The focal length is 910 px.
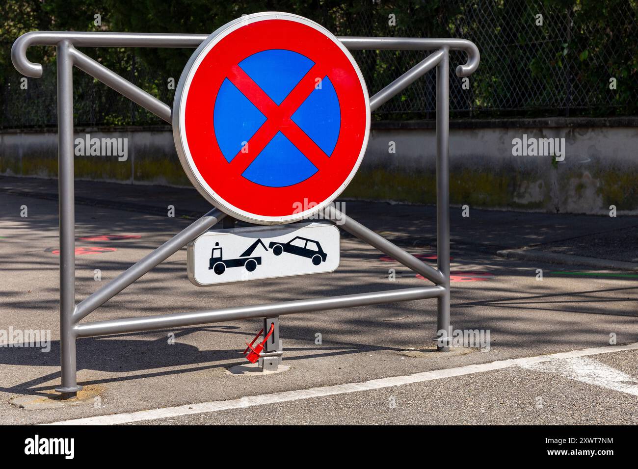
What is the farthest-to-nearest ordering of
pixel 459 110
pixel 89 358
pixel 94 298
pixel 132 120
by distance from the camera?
1. pixel 132 120
2. pixel 459 110
3. pixel 89 358
4. pixel 94 298

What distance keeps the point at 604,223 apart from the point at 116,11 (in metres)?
11.2

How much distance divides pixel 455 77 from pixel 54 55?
13.1 m

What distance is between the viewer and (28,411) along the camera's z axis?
4.30 m

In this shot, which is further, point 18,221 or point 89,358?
point 18,221

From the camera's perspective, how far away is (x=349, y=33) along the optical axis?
15.1m

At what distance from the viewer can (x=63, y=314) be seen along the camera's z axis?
4.45 m

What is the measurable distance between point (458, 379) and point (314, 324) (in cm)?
170

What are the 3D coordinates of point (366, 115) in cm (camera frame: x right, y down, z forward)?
(27, -67, 507)

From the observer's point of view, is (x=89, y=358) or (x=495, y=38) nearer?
(x=89, y=358)

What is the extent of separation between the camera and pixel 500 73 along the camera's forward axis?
13.1 m

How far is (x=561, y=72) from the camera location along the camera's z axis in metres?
12.3

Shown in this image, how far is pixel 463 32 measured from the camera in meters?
13.5

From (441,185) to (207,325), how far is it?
197cm

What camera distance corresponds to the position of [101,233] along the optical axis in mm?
11750

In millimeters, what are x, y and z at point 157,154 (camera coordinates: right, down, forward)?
(-3422, -1698, 19250)

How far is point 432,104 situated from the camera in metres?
14.2

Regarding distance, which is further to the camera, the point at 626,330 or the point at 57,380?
the point at 626,330

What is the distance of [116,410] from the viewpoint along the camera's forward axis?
4.30 m

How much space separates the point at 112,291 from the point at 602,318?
3501mm

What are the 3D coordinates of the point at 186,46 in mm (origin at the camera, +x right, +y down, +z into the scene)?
(-687, -972, 4711)

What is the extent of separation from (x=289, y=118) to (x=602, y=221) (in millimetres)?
7223

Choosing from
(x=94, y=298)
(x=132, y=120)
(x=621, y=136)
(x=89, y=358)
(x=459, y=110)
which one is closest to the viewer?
(x=94, y=298)
